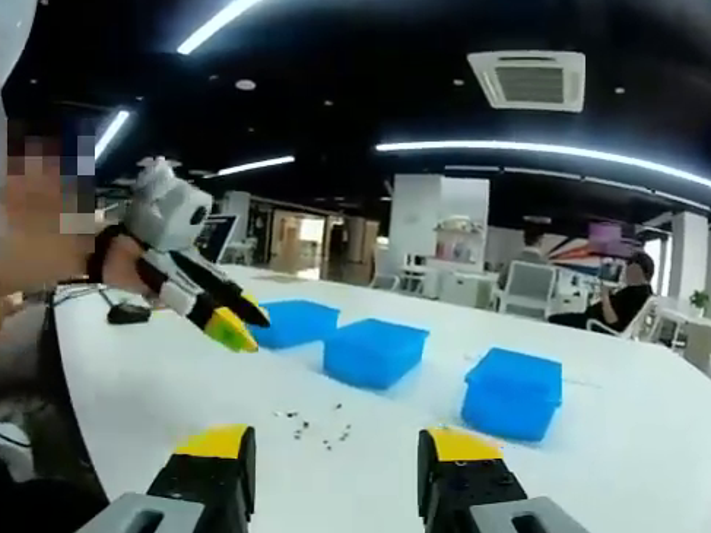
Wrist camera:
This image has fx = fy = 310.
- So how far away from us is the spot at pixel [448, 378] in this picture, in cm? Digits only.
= 44.1
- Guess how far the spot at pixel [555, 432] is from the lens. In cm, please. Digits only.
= 27.7
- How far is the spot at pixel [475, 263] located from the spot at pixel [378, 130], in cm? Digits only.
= 212.2
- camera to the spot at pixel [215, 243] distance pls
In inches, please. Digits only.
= 31.2
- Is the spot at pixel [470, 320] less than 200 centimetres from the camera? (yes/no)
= Yes.
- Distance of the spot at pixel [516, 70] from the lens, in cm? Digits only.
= 176.1
